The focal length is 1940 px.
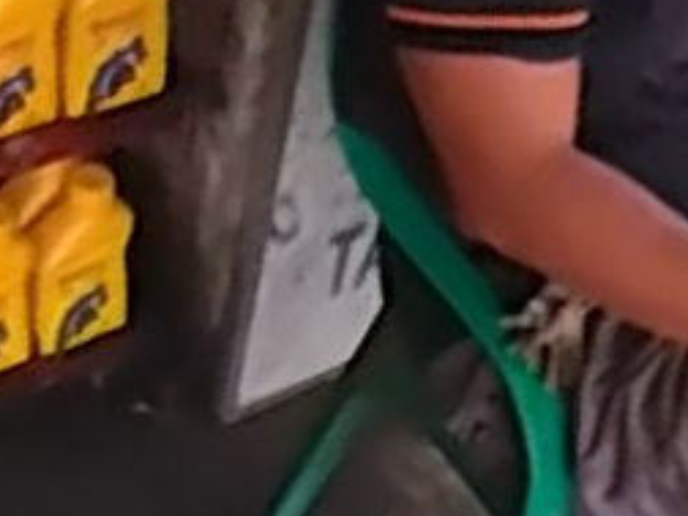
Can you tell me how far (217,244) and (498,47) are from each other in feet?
2.278

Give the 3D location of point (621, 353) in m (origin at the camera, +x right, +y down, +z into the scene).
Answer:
(0.184, 0.064, 1.298)

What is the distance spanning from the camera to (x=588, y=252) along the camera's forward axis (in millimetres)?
1246

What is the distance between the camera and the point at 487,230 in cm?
127.0

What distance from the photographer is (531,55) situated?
1253 mm

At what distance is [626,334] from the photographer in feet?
4.251

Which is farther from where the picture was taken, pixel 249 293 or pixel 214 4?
pixel 249 293

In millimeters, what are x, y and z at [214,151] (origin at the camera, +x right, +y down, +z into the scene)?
(-123, -101, 1834)

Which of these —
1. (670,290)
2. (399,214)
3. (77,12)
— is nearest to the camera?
(670,290)

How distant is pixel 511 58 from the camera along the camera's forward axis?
124.8cm

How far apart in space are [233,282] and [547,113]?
2.360 ft

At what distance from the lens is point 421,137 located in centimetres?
130.0

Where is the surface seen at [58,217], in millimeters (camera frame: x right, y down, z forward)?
(-268, -39, 1815)

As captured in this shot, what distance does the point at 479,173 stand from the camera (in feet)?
4.104

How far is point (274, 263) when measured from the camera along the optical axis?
1.890m

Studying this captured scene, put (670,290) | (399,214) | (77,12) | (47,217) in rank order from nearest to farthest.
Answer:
(670,290) < (399,214) < (77,12) < (47,217)

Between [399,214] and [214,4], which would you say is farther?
[214,4]

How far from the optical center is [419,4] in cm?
123.4

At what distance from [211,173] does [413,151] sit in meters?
0.537

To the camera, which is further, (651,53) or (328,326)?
(328,326)

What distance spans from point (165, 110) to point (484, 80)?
2.051 ft

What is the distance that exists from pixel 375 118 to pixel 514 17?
15.5 cm

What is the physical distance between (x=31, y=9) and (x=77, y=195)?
265 mm
